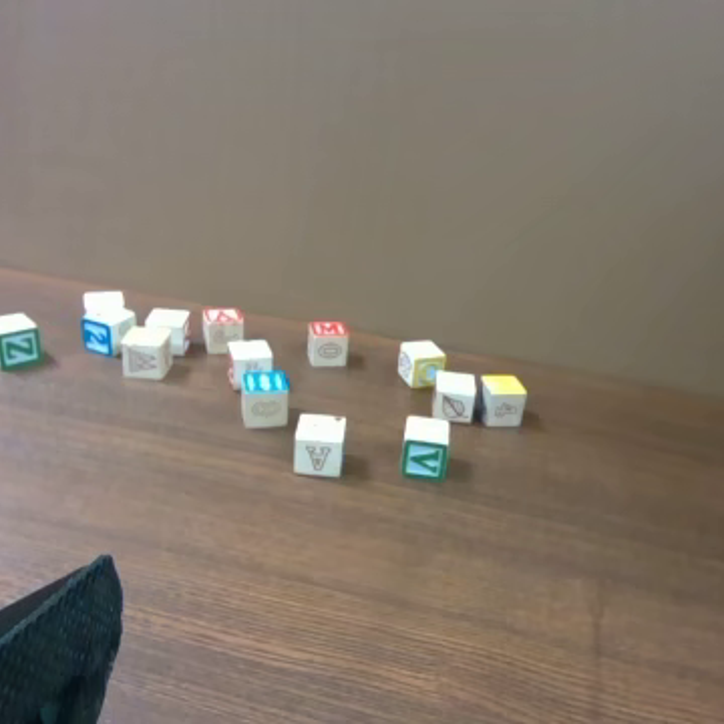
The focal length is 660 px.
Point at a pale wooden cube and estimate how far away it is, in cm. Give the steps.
Position in the image: (145, 342)
Endpoints: (147, 328), (147, 379)
Size in pixels = 379 - 328 = 51 px
True size ≈ 4.0 cm
Distance = focal length * true size / size in pixels = 660 * 4.0 / 51 = 51.8 cm
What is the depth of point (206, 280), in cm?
65.7
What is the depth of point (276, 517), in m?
0.390
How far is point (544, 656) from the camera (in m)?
0.326
